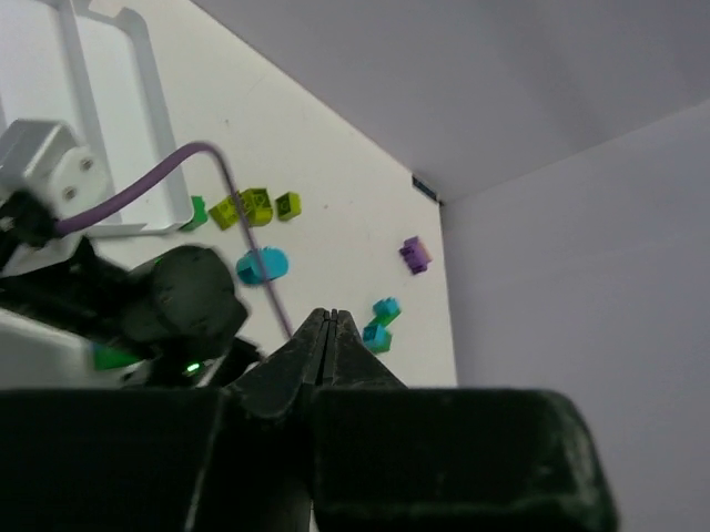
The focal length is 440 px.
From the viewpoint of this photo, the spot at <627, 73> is 0.739 m away.
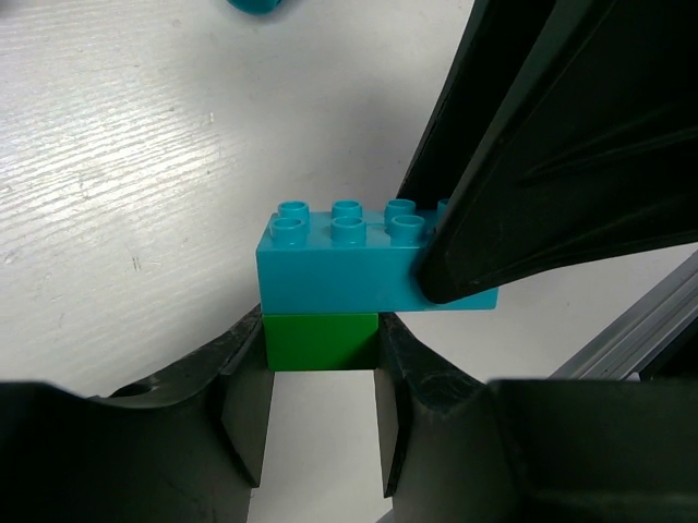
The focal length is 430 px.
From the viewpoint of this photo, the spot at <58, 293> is 0.190 m away.
